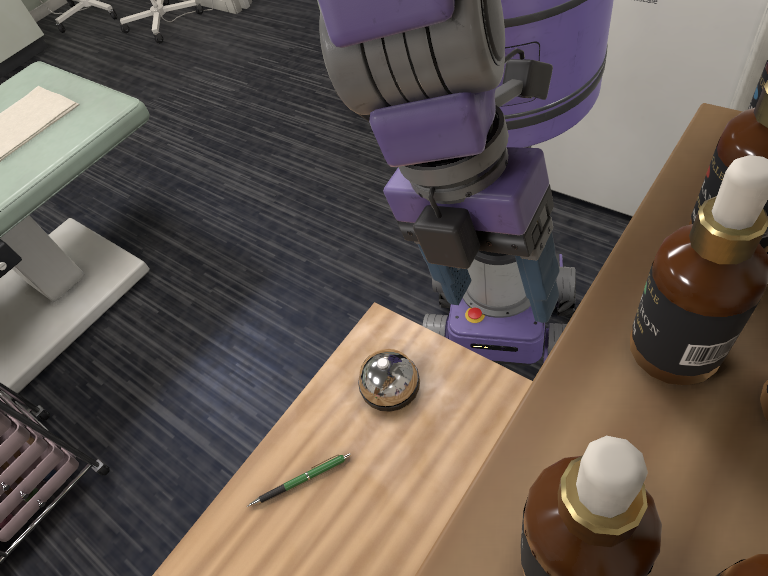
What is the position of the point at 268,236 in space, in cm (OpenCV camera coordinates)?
(-45.2, -20.2, 225.2)

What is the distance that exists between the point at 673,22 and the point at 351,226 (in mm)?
1226

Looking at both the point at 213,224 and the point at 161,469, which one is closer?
the point at 161,469

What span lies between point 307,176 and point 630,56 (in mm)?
1331

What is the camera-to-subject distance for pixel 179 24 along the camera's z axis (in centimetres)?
346.0

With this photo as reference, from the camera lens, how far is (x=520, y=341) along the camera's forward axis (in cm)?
135.0

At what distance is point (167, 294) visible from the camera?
215.9 cm

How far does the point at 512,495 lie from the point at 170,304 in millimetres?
2091

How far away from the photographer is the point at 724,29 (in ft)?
4.46

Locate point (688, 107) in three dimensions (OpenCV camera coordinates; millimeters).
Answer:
(822, -487, 1553)

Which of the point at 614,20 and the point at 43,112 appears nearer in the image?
the point at 614,20

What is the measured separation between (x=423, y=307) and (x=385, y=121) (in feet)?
5.34

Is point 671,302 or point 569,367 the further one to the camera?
point 569,367

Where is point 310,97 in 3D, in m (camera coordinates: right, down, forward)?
(-0.354, -0.918, 2.771)

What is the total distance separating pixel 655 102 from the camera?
5.244ft

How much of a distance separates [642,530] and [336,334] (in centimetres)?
179.8

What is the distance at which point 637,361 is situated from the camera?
0.753ft

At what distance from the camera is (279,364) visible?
6.194 ft

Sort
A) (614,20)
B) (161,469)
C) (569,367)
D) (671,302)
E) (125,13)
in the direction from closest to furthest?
(671,302)
(569,367)
(614,20)
(161,469)
(125,13)

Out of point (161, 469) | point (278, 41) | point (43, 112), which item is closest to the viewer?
point (161, 469)

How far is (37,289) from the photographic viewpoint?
213.2cm

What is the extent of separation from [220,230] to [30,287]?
2.435 feet

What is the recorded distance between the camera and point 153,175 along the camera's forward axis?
2.61 meters
